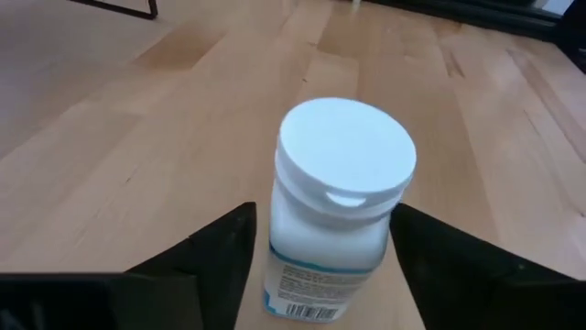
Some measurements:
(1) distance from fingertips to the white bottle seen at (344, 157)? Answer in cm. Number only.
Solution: 3.6
